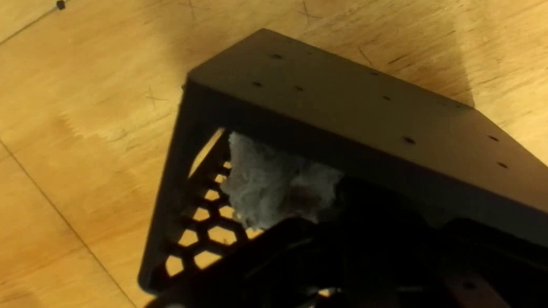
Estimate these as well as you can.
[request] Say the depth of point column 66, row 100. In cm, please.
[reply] around 26.1 cm
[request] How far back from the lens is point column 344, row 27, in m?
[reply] around 0.218 m
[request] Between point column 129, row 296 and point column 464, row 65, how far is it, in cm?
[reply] around 30.4 cm
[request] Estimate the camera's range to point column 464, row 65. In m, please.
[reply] around 0.217 m
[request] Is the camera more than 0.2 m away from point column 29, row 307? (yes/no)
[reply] yes
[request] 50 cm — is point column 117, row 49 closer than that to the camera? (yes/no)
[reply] yes
